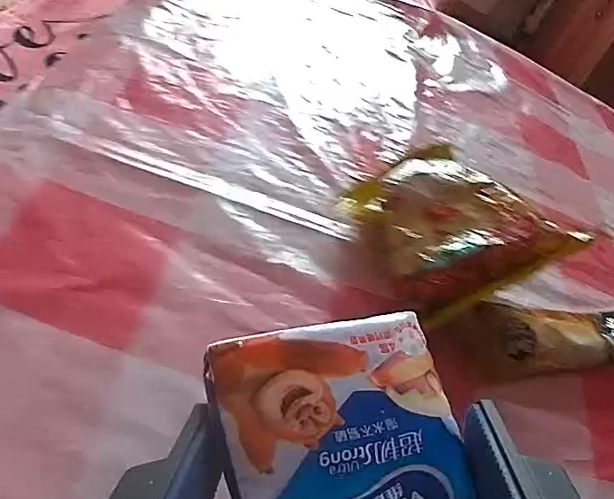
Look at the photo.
Point <106, 69> and point <288, 81> differ in depth, and the closer of them is point <106, 69>.
Point <165, 40> and point <238, 259> differ in depth, and the closer of them is point <238, 259>.
Point <283, 276> and point <541, 288> differ in depth, and the closer of them is point <283, 276>.
The estimated depth of point <581, 236> from the camera is 0.182 m.
The real-world distance between point <288, 81> and point <165, 40> is approximately 0.072 m.
